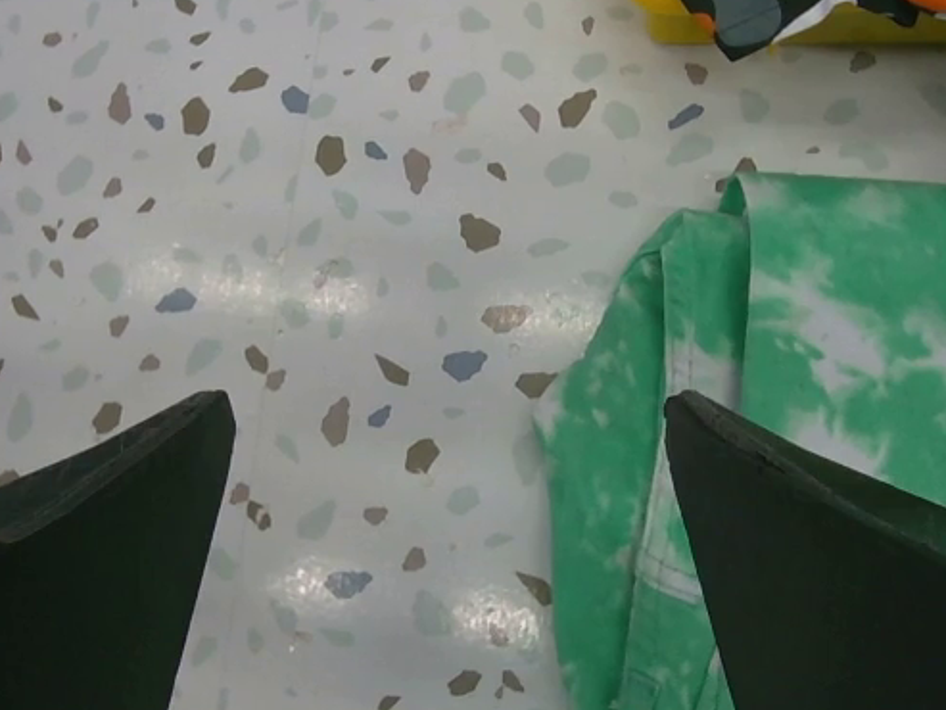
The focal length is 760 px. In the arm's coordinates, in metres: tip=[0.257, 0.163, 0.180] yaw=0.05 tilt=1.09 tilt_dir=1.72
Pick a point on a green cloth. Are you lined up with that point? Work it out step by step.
Green cloth: pixel (864, 315)
Spot straight below the gripper: (520, 442)
Gap right in the picture ≈ 0.118 m
Gap up in the picture ≈ 0.038 m
Picture right, in the arm's axes = (cos(yaw), sin(yaw)) = (cos(0.05), sin(0.05)) = (0.999, 0.050)
Picture up, in the arm's axes = (-sin(yaw), cos(yaw)) = (-0.050, 0.999)
Move = gap right × picture right + gap up × picture up = 0.118 × (0.999, 0.050) + 0.038 × (-0.050, 0.999) = (0.116, 0.044) m
Goal = tip + move = (0.257, 0.163) + (0.116, 0.044) = (0.373, 0.207) m
Distance to move = √(0.116² + 0.044²) = 0.124 m
Lined up (within 0.02 m)? 0.124 ≥ 0.02, so no
